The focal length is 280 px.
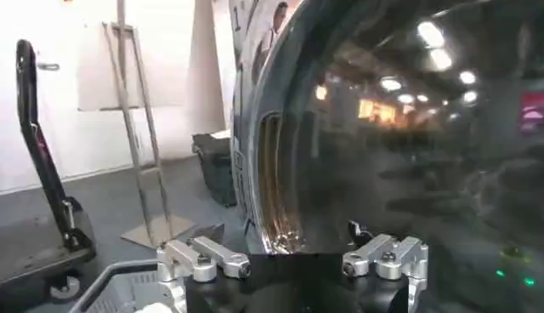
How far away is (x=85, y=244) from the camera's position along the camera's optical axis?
37.80 inches

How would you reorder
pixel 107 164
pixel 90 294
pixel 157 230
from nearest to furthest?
pixel 90 294, pixel 157 230, pixel 107 164

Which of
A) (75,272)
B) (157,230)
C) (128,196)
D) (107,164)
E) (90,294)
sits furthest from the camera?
(107,164)

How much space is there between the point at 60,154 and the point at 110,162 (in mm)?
438

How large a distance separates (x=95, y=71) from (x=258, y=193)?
1.225 m

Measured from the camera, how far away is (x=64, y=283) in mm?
955

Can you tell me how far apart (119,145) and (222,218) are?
82.74 inches

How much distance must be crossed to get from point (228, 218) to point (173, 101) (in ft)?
2.283

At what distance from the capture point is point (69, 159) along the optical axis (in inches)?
110.29

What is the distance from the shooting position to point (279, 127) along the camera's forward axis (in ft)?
1.105

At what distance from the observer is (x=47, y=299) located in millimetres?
988

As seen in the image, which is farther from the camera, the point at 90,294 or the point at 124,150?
the point at 124,150

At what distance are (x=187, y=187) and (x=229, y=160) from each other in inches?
30.37

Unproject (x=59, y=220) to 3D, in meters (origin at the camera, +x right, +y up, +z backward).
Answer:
(-0.708, -0.193, -0.916)

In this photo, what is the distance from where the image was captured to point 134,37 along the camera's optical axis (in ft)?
4.275

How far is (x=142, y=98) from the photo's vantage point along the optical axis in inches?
53.37

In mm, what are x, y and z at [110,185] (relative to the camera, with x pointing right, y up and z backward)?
(-1465, -214, -2493)

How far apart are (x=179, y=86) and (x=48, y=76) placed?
6.688 feet

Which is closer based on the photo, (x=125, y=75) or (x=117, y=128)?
(x=125, y=75)

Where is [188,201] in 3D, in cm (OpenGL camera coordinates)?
(-58.3, -26.3, -188.6)

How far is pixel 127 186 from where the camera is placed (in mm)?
2421

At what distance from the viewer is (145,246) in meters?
1.338

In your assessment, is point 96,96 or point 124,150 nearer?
point 96,96
